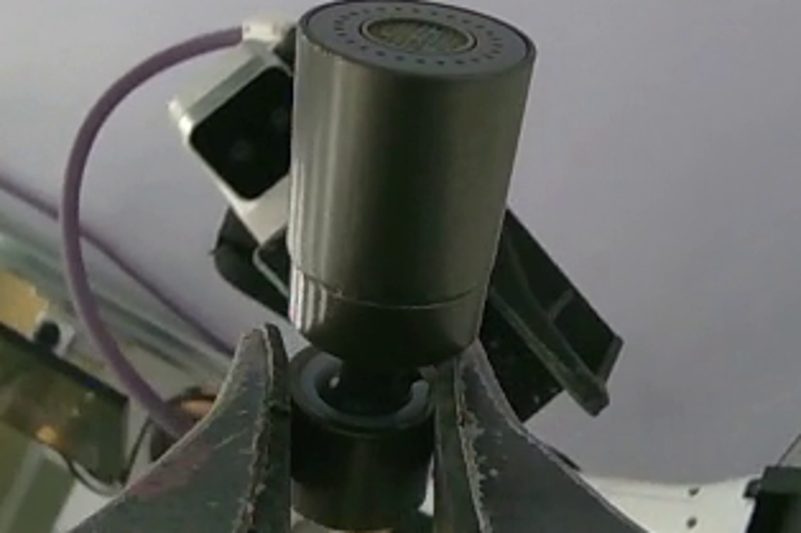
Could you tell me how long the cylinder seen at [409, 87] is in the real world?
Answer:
0.044 m
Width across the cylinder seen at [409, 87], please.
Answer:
0.026 m
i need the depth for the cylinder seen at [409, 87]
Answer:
0.106 m
